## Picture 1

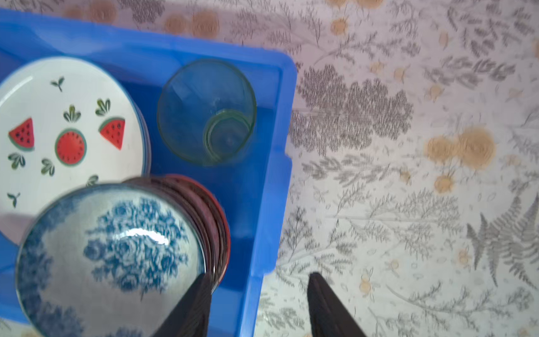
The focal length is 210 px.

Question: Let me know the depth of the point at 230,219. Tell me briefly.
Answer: Roughly 25.7 cm.

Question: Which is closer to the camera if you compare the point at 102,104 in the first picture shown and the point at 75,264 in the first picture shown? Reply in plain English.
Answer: Looks like the point at 75,264 in the first picture shown.

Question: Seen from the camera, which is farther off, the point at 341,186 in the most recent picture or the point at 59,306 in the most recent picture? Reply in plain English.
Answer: The point at 341,186 in the most recent picture, by depth.

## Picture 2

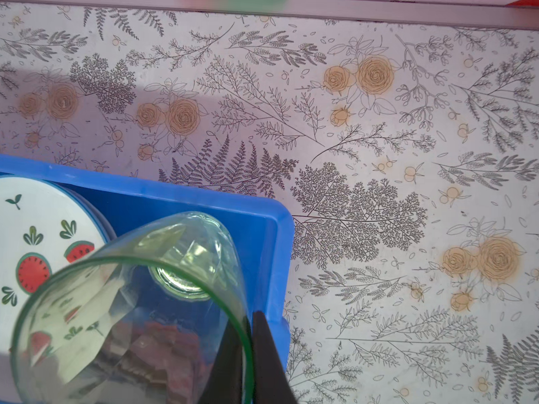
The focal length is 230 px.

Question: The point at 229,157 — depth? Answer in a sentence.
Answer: The camera is 25.1 cm from the point at 229,157.

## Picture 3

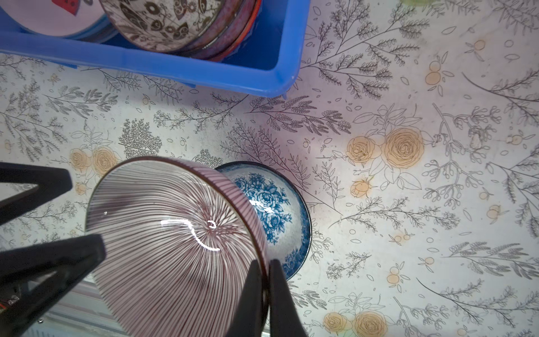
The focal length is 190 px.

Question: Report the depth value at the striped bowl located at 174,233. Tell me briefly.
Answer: 14.1 cm, roughly.

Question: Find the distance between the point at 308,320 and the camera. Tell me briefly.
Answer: Approximately 24.2 cm.

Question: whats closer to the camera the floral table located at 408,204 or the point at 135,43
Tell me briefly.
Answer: Looks like the point at 135,43.

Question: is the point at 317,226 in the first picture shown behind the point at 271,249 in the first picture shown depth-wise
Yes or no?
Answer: yes

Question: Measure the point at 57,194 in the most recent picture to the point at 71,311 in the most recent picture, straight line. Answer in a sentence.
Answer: My estimate is 32.0 cm.

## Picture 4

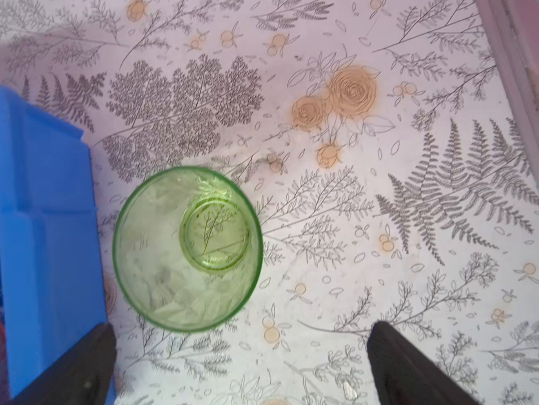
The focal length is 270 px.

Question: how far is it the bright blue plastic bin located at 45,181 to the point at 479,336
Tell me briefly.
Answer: Roughly 33.8 cm.

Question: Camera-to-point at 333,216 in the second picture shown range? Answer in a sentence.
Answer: The point at 333,216 in the second picture shown sits about 25.6 cm away.

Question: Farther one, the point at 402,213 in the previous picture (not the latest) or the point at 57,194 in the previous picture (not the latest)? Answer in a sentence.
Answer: It would be the point at 402,213 in the previous picture (not the latest).

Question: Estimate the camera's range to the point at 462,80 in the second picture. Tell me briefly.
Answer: Somewhere near 26.0 cm.

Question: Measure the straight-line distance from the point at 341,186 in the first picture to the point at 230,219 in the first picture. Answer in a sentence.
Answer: They're about 14.2 cm apart.

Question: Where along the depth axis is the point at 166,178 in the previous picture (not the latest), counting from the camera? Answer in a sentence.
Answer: It's about 12.0 cm away.

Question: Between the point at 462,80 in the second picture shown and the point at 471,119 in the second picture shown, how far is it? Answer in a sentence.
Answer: That's roughly 4.0 cm.

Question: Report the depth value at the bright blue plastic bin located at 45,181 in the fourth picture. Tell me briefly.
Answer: 17.0 cm.

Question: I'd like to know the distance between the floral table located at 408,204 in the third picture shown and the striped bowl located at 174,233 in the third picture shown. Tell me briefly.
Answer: Close to 22.8 cm.

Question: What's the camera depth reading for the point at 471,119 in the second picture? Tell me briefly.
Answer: Roughly 26.1 cm from the viewpoint.

